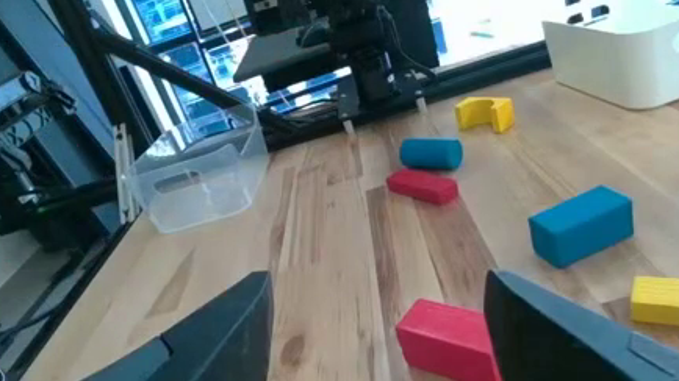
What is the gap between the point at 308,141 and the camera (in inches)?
29.35

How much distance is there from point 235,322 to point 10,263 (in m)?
3.673

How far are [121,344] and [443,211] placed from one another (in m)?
0.300

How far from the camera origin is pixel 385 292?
37.3cm

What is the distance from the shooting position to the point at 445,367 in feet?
0.931

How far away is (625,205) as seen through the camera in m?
0.336

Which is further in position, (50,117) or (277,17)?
(50,117)

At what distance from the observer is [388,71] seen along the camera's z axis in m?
0.721

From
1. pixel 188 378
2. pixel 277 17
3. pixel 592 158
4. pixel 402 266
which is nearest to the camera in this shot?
pixel 188 378

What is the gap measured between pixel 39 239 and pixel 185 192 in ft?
10.674

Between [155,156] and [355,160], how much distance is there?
27.1cm

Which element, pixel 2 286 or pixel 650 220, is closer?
pixel 650 220

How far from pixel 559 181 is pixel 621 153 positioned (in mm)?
65

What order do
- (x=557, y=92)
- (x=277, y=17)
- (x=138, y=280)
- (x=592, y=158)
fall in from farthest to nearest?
1. (x=557, y=92)
2. (x=277, y=17)
3. (x=138, y=280)
4. (x=592, y=158)

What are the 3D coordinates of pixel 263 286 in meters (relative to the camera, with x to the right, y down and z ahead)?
(-0.015, 0.019, 0.097)

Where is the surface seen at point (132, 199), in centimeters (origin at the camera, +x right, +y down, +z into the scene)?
(-28.5, 1.2, 69.6)

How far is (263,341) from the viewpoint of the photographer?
0.314 feet

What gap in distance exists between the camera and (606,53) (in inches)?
20.22

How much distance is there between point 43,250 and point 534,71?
11.357ft

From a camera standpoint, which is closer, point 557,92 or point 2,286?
point 557,92

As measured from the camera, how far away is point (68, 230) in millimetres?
3061

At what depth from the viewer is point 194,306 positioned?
1.441 ft

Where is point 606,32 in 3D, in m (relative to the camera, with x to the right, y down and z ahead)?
(0.261, -0.155, 0.498)
